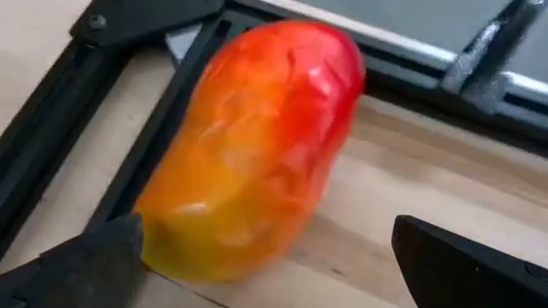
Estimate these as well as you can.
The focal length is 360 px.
In reality, the red-orange pepper located at [230, 198] is six centimetres wide.
The estimate for the length of the red-orange pepper located at [230, 198] is eleven centimetres.
